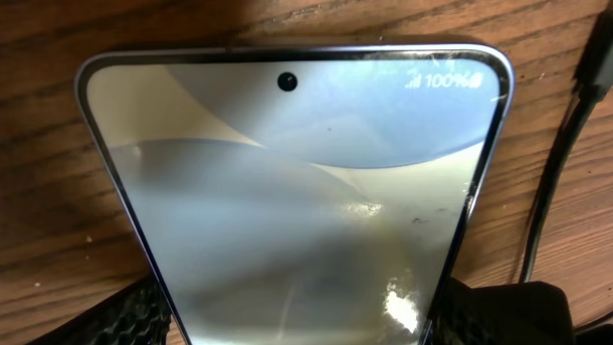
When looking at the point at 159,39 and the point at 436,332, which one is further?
the point at 436,332

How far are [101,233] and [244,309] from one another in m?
0.04

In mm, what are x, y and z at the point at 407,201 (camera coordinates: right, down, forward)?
(24, 7, 76)

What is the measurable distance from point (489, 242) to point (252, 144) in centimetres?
12.6

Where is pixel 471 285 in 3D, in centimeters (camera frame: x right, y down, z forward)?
(8.3, 5.6, 16.2)

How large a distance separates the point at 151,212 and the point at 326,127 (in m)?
0.04

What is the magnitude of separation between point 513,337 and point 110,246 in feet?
0.31

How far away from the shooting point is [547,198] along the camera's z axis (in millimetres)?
134

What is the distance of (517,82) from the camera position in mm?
96

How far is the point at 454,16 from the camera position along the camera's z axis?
7.8 centimetres

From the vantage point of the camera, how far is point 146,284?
0.268 feet

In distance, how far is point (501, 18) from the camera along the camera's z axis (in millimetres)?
82

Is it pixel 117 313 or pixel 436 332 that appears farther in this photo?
pixel 436 332

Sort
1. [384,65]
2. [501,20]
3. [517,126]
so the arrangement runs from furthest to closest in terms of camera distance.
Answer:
[517,126] > [501,20] > [384,65]

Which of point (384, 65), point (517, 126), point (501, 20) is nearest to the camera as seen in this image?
point (384, 65)

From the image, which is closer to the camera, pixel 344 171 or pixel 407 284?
pixel 344 171

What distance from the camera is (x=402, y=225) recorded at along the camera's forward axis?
0.263 feet

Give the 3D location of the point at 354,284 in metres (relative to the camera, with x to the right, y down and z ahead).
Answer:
(0.013, 0.031, 0.090)

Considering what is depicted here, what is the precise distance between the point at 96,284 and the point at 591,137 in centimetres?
17.6

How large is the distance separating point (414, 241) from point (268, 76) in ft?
0.18

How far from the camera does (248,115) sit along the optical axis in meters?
0.06

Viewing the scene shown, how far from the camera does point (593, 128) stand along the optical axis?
0.12 m

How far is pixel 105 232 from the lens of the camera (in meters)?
0.08
